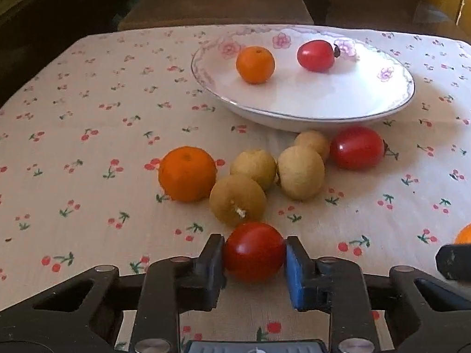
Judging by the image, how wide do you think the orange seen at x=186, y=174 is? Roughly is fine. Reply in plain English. Around 3 cm, I'd say.
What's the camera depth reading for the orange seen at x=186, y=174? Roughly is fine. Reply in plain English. The camera is 19 cm from the orange seen at x=186, y=174.
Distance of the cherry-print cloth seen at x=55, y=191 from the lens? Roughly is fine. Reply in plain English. 19 cm.
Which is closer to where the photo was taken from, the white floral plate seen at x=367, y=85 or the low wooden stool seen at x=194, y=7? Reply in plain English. The white floral plate is closer to the camera.
